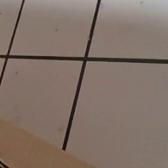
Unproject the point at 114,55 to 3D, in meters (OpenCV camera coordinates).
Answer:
(0.026, -0.026, 0.315)

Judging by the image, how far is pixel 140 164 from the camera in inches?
10.63

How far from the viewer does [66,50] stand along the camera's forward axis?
34.1cm

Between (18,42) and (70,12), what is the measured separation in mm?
69

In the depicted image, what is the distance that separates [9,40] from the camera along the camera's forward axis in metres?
0.383

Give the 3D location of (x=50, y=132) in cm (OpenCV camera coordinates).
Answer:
(-3.2, 4.5, 31.7)

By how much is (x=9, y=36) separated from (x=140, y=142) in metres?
0.198

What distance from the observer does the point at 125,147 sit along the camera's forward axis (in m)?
0.280

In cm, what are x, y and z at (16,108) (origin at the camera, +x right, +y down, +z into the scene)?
(-6.9, 2.5, 34.5)

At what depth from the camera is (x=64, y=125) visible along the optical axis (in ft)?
1.025

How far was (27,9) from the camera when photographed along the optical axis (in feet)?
1.268

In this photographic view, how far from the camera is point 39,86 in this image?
0.341 meters

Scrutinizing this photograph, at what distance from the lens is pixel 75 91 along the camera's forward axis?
1.051 feet

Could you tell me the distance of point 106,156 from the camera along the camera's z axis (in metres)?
0.284
